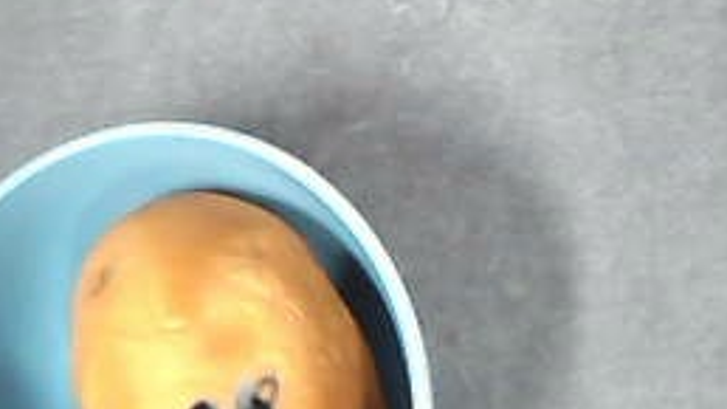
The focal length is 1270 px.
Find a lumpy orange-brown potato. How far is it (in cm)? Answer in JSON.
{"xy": [224, 342], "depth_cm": 24.3}
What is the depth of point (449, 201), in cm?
29.4
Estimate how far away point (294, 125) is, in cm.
31.4
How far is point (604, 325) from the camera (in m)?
0.28
